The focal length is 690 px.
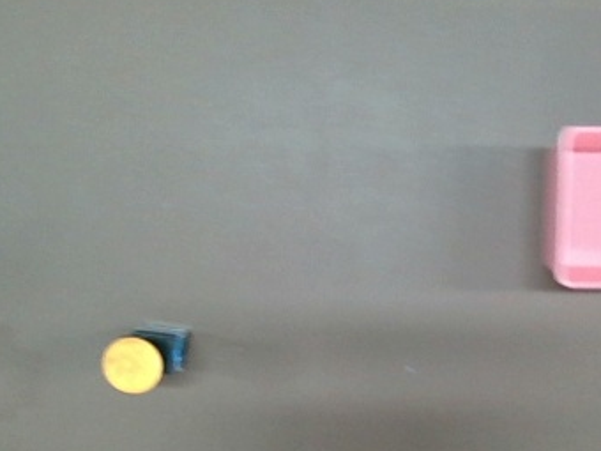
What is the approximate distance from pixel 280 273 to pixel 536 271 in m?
0.20

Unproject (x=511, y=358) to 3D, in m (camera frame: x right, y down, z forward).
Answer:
(0.168, 0.105, 0.524)

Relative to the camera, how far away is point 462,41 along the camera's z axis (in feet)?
1.72

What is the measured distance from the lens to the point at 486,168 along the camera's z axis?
524 mm

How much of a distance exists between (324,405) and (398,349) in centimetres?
7.5

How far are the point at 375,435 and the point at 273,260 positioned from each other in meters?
0.16

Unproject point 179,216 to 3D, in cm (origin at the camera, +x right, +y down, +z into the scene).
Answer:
(-9.2, -0.6, 55.0)

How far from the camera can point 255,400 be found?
0.55m

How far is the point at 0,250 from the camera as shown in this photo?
0.56 meters

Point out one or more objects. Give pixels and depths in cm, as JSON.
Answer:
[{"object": "brown tabletop", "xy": [345, 39], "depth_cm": 53.4}]

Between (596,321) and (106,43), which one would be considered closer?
(596,321)

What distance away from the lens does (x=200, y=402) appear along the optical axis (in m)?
0.55

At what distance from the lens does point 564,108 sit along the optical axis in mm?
517

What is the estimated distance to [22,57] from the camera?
56.0 cm

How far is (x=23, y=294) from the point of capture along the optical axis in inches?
22.18

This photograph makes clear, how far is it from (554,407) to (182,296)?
1.015 ft

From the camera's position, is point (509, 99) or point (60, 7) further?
point (60, 7)
